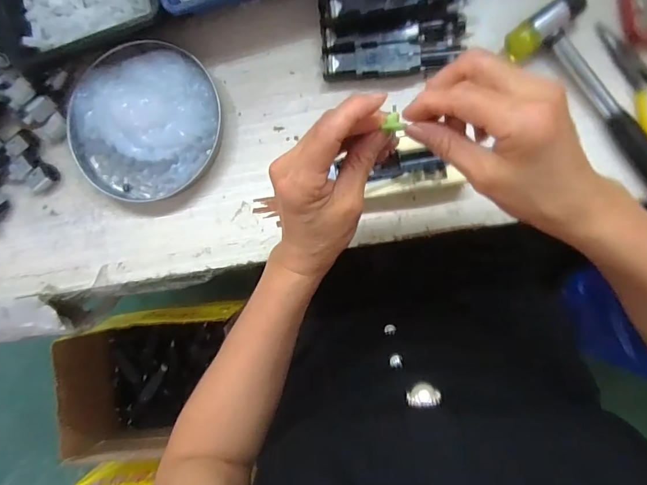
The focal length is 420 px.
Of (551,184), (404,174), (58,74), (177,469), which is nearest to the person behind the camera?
(551,184)

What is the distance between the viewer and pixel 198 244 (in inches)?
15.29

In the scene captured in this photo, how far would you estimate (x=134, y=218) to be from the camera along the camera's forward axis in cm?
39.7

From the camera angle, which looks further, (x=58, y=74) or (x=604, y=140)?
(x=58, y=74)

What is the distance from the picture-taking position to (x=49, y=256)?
40.7 cm

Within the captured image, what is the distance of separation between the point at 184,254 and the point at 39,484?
1352mm

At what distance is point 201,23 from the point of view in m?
0.392

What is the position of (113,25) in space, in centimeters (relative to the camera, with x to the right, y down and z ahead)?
(-18.5, -19.1, 36.4)

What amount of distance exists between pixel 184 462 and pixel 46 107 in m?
0.344

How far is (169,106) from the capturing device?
37.0 cm

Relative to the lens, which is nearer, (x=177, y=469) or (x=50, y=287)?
(x=177, y=469)

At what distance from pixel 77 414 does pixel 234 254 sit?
1.861 feet

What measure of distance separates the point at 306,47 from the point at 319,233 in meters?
0.214

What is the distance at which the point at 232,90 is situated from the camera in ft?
1.289

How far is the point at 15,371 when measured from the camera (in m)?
1.247

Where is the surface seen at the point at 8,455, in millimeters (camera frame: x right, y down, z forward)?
(-937, 635, 1224)

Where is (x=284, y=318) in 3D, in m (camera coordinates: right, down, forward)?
(-0.028, 0.054, 0.299)

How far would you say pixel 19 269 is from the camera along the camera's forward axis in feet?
1.359

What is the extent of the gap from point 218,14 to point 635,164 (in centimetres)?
38.6

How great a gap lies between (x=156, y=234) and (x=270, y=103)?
163mm

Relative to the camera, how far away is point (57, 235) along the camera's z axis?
1.323ft

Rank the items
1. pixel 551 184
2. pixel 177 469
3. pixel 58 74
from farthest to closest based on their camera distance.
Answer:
pixel 58 74, pixel 177 469, pixel 551 184

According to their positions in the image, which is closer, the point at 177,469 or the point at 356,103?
the point at 356,103
